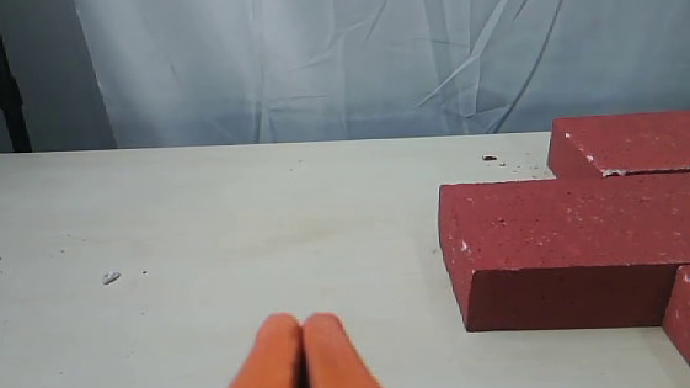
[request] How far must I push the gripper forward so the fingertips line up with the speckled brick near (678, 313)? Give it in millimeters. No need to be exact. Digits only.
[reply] 227
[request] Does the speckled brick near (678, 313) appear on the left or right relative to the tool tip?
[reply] right
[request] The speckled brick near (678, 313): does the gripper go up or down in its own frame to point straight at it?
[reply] down
